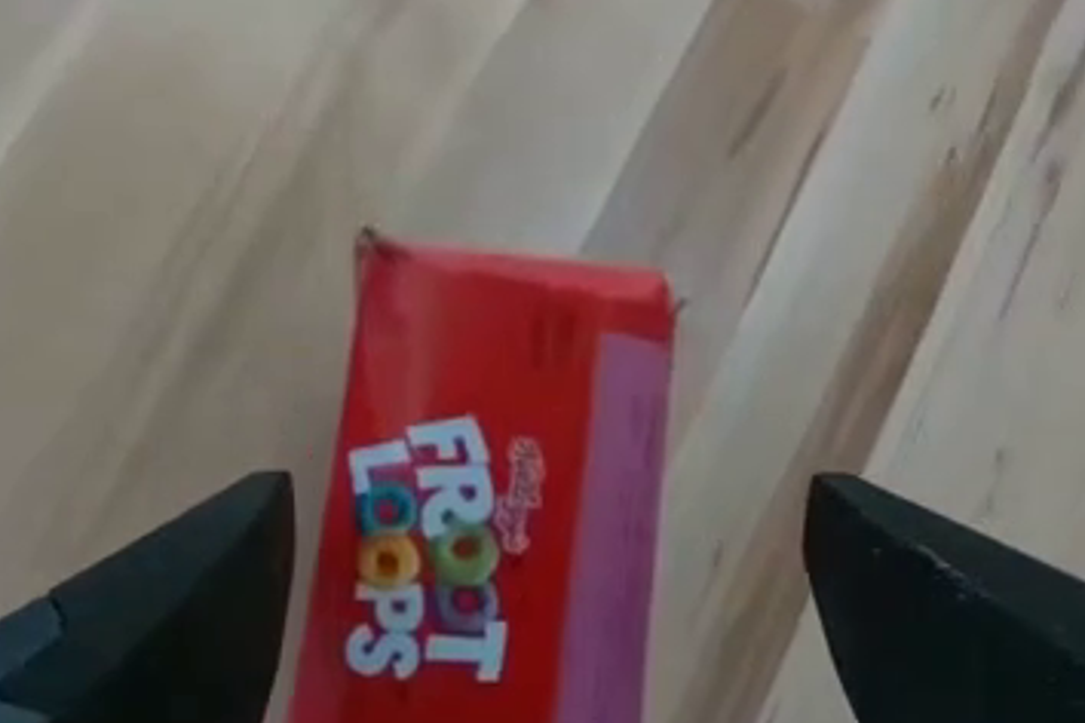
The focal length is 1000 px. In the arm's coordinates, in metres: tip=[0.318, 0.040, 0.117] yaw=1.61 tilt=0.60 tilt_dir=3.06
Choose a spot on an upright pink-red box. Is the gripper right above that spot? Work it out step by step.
Upright pink-red box: pixel (473, 565)
Going straight down, the gripper lands at: (557, 524)
Offset right in the picture ≈ -0.009 m
Offset up in the picture ≈ -0.005 m
Picture right, in the arm's axes = (cos(yaw), sin(yaw)) = (cos(1.61), sin(1.61)) = (-0.039, 0.999)
Picture up, in the arm's axes = (-sin(yaw), cos(yaw)) = (-0.999, -0.039)
Move = offset right · picture right + offset up · picture up = -0.009 · (-0.039, 0.999) + (-0.005) · (-0.999, -0.039) = (0.005, -0.009) m
Goal = tip + move = (0.318, 0.040) + (0.005, -0.009) = (0.323, 0.031) m
Distance to move = √(0.005² + (-0.009)²) = 0.010 m
Lined up (within 0.02 m)? 0.010 < 0.02, so yes
